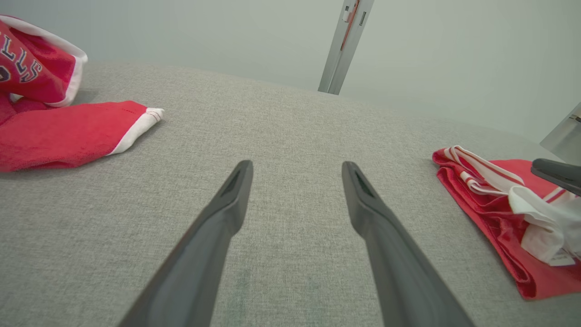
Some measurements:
**I'd like to know how much farther the spot at [243, 132] is than the spot at [111, 185] from where the camera is. Reply in plain English.**
Just about 8 cm.

